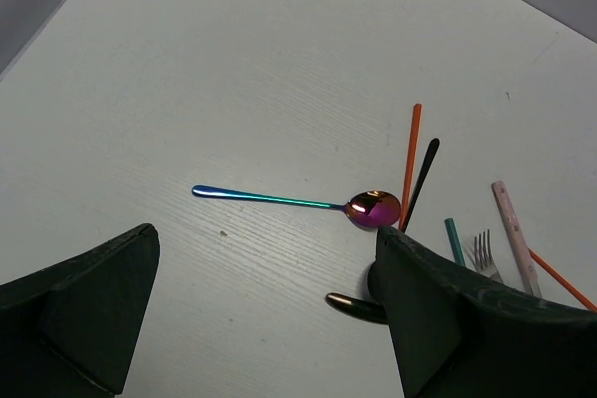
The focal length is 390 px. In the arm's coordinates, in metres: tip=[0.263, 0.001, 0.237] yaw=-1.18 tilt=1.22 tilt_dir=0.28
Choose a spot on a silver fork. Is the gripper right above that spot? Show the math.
Silver fork: pixel (483, 261)
Going straight down, the gripper lands at: (208, 283)
Gap right in the image ≈ 0.297 m
Gap up in the image ≈ 0.028 m
Image right, in the arm's axes = (cos(yaw), sin(yaw)) = (cos(-1.18), sin(-1.18)) = (0.381, -0.925)
Image up, in the arm's axes = (-sin(yaw), cos(yaw)) = (0.925, 0.381)
Move = gap right · image right + gap up · image up = 0.297 · (0.381, -0.925) + 0.028 · (0.925, 0.381) = (0.139, -0.264) m
Target = tip + move = (0.263, 0.001) + (0.139, -0.264) = (0.402, -0.263) m
Distance to move = √(0.139² + (-0.264)²) = 0.298 m
Lined up (within 0.02 m)? 0.298 ≥ 0.02, so no
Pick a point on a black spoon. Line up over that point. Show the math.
Black spoon: pixel (357, 308)
Going straight down, the gripper lands at: (208, 283)
Gap right in the image ≈ 0.142 m
Gap up in the image ≈ -0.022 m
Image right, in the arm's axes = (cos(yaw), sin(yaw)) = (cos(-1.18), sin(-1.18)) = (0.381, -0.925)
Image up, in the arm's axes = (-sin(yaw), cos(yaw)) = (0.925, 0.381)
Move = gap right · image right + gap up · image up = 0.142 · (0.381, -0.925) + (-0.022) · (0.925, 0.381) = (0.034, -0.140) m
Target = tip + move = (0.263, 0.001) + (0.034, -0.140) = (0.297, -0.139) m
Distance to move = √(0.034² + (-0.140)²) = 0.144 m
Lined up before the move (within 0.02 m)? 0.144 ≥ 0.02, so no
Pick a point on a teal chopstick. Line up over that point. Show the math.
Teal chopstick: pixel (457, 250)
Going straight down, the gripper lands at: (208, 283)
Gap right in the image ≈ 0.263 m
Gap up in the image ≈ 0.039 m
Image right, in the arm's axes = (cos(yaw), sin(yaw)) = (cos(-1.18), sin(-1.18)) = (0.381, -0.925)
Image up, in the arm's axes = (-sin(yaw), cos(yaw)) = (0.925, 0.381)
Move = gap right · image right + gap up · image up = 0.263 · (0.381, -0.925) + 0.039 · (0.925, 0.381) = (0.136, -0.228) m
Target = tip + move = (0.263, 0.001) + (0.136, -0.228) = (0.399, -0.227) m
Distance to move = √(0.136² + (-0.228)²) = 0.265 m
Lined up before the move (within 0.02 m)? 0.265 ≥ 0.02, so no
